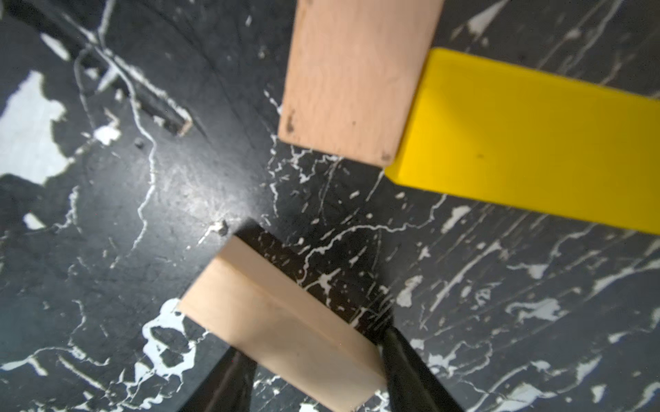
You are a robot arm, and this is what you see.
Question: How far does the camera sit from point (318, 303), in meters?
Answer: The depth is 0.085m.

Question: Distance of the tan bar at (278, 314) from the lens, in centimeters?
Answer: It's 7.2cm away.

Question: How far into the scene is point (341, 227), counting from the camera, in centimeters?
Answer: That's 8.0cm.

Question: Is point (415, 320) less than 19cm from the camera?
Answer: Yes.

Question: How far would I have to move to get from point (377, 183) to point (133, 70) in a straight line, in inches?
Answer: roughly 3.0in

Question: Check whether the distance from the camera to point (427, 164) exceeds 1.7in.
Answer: Yes.

